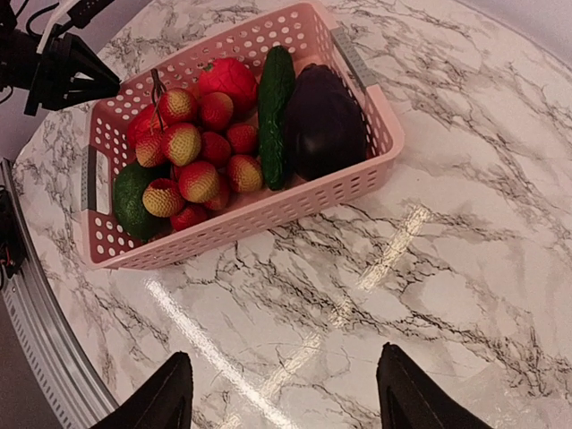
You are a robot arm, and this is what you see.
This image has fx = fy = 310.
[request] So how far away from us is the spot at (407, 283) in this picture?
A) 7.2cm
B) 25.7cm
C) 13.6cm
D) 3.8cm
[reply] B
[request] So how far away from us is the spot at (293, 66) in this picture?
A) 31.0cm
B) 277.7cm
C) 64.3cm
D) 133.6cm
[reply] A
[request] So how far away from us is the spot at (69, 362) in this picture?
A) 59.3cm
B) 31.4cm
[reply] B
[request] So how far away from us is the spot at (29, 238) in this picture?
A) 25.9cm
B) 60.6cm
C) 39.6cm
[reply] C
